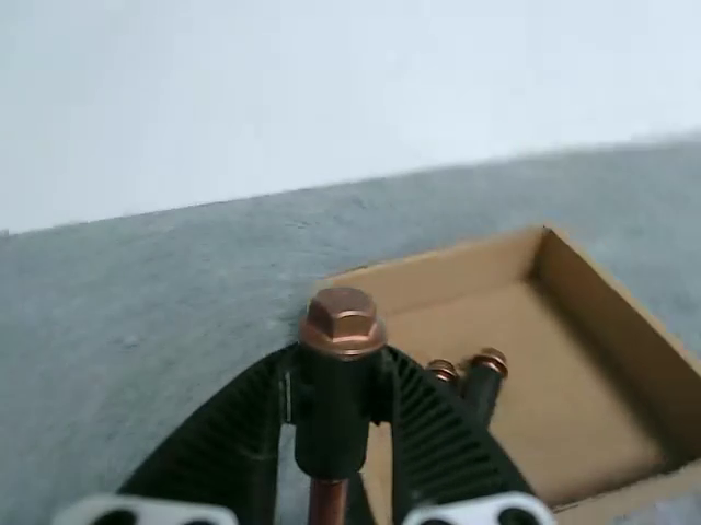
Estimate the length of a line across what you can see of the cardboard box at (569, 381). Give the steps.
Actual size ≈ 16.3 cm
Endpoints: (440, 250), (680, 493)
Size in pixels = √((680 - 440)² + (493 - 250)²) = 342 px
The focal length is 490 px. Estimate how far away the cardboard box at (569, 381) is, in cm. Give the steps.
Depth = focal length × actual size / size in pixels = 490 × 16.3 / 342 = 23.4 cm
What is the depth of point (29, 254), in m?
0.413
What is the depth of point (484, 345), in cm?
28.6
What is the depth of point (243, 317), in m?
0.327
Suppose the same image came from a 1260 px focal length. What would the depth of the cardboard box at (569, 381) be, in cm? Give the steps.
Depth = focal length × actual size / size in pixels = 1260 × 16.3 / 342 = 60.1 cm
